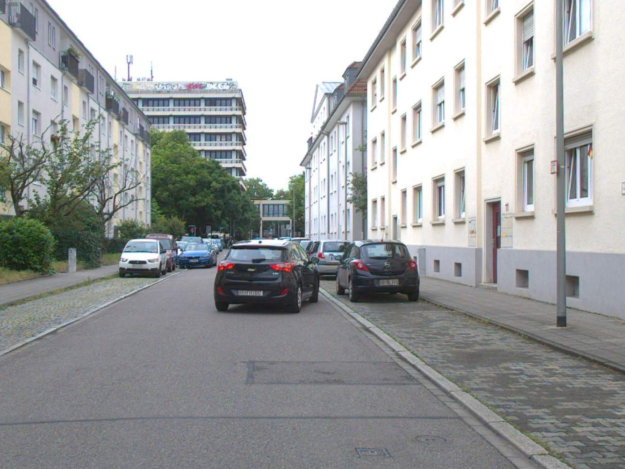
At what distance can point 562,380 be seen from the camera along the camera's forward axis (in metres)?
8.28

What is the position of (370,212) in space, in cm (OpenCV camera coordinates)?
(321, -116, 4207)

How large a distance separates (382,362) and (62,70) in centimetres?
4587

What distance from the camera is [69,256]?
30937mm

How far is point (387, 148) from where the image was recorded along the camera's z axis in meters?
36.8

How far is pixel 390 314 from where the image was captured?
15.1 m

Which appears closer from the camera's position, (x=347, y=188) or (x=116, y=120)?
(x=347, y=188)

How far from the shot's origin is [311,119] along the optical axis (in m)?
79.4

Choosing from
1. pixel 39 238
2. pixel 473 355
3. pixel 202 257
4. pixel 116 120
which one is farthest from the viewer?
pixel 116 120

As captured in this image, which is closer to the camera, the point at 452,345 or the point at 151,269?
the point at 452,345

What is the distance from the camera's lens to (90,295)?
20.6m

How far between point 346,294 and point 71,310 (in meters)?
7.47

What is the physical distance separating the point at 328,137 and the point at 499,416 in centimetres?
5825

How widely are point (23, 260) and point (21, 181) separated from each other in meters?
9.30

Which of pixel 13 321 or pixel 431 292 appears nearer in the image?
pixel 13 321

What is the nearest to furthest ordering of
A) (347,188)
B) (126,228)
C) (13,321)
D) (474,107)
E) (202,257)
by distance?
1. (13,321)
2. (474,107)
3. (202,257)
4. (347,188)
5. (126,228)

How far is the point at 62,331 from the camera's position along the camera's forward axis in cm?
1314

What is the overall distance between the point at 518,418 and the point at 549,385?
1.67m

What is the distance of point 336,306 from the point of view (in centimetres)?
1678

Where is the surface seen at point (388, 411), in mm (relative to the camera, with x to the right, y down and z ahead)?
(675, 1493, 6744)

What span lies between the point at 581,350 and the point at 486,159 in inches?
461

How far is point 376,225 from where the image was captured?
41.3 meters

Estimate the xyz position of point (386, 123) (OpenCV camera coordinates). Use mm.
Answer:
(3592, -5131, 36939)
